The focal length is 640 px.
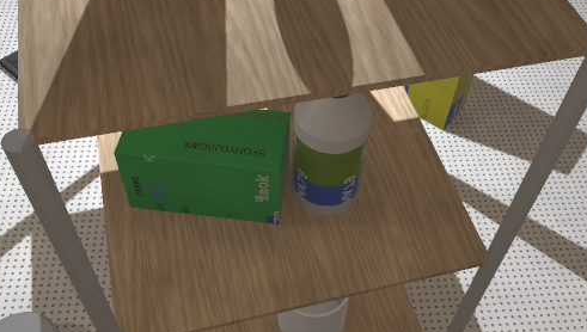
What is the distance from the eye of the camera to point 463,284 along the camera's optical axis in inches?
31.57

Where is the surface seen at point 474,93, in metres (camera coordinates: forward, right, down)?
(1.019, 0.290, -0.116)

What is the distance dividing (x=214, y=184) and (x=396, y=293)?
354 mm

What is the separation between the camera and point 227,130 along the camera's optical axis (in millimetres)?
527

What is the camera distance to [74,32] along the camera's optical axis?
0.350 m

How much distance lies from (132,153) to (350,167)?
0.175 meters

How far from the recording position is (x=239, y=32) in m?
0.354

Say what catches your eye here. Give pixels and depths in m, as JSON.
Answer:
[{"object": "box", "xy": [209, 166], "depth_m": 0.508}, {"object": "bottle", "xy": [329, 152], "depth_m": 0.500}]

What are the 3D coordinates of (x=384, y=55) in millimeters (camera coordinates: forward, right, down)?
(346, 49, -60)

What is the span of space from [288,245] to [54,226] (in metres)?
0.240

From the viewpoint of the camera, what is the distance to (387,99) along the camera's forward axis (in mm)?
661

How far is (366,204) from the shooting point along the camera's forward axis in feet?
1.891

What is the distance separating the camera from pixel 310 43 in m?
0.350

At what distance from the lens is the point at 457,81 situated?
88.7 centimetres

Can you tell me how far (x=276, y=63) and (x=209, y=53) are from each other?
0.119 ft
